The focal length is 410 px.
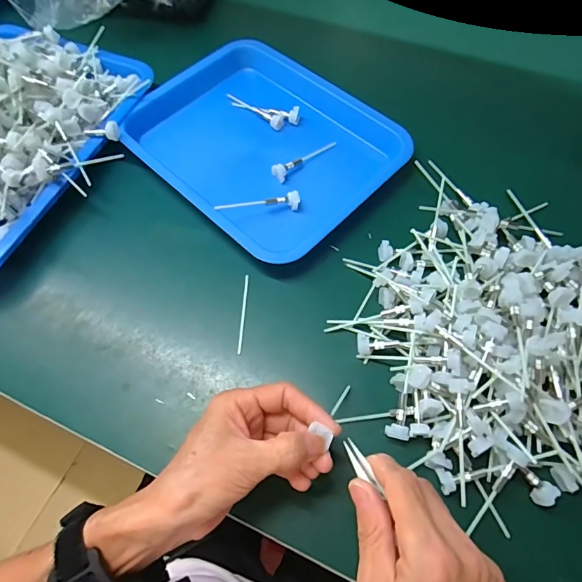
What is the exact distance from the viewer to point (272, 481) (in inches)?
12.37

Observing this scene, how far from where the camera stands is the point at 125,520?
0.784 feet

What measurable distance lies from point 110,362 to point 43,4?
444 millimetres

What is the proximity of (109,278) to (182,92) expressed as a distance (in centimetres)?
26.0

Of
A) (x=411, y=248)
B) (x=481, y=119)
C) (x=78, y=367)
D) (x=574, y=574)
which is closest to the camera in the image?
(x=574, y=574)

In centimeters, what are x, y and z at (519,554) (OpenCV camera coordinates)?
(16.5, 19.0, 29.3)

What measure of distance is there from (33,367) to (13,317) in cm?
6.3

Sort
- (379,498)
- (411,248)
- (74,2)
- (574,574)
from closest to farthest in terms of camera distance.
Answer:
1. (379,498)
2. (574,574)
3. (411,248)
4. (74,2)

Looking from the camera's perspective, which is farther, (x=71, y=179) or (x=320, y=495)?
(x=71, y=179)

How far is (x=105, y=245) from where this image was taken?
16.30 inches

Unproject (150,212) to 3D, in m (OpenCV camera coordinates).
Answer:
(-0.146, -0.082, 0.421)

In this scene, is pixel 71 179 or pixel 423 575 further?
pixel 71 179

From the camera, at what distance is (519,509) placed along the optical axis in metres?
0.304

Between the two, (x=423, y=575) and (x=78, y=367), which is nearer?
(x=423, y=575)

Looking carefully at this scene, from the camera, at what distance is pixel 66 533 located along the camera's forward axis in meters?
0.252

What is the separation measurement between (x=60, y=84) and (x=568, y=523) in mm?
622

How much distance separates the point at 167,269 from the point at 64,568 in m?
0.244

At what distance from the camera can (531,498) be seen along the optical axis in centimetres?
30.4

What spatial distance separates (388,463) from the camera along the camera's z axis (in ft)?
0.790

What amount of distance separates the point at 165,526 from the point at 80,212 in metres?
0.334

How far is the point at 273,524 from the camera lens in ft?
0.994

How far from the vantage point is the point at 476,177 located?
657mm

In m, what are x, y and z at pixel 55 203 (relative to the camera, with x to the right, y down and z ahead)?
(-0.255, -0.094, 0.438)
